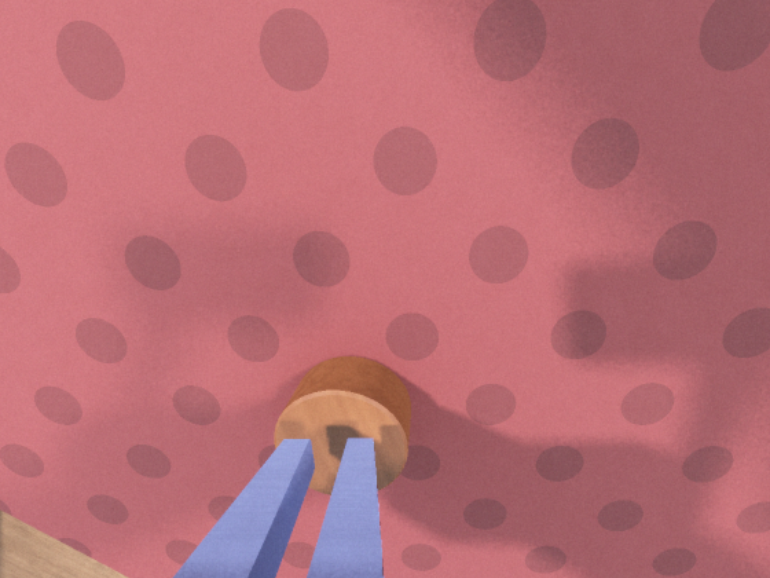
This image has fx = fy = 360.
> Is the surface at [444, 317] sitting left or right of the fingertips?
right
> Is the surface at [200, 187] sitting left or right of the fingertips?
left
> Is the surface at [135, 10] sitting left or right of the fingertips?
left
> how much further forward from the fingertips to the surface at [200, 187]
3 centimeters
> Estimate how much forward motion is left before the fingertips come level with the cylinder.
1 centimeter
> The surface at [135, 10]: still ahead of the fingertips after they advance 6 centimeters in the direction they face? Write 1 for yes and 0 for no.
0
